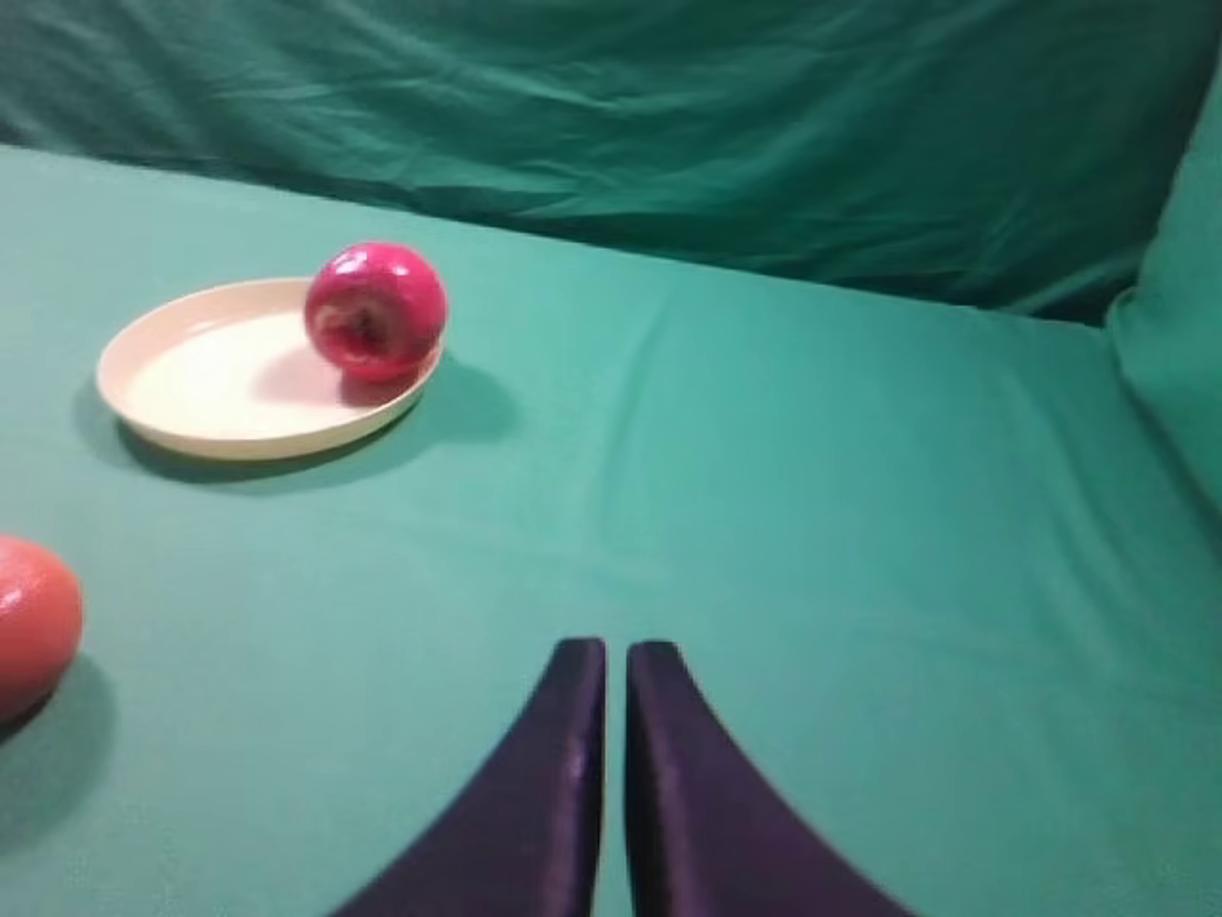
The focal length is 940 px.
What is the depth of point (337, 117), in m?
0.79
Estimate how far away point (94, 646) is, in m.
0.39
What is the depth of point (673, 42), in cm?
68.2
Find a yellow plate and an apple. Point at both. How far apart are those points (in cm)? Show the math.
Yellow plate: pixel (218, 377), depth ~ 55.3 cm
Apple: pixel (375, 300), depth ~ 50.9 cm
Offset in the image plane ~ 10.9 cm
Depth offset = 55.3 - 50.9 = 4.4 cm
Total distance = sqrt(offset in the image plane**2 + depth offset**2) = sqrt(10.9**2 + 4.4**2) = 11.8 cm
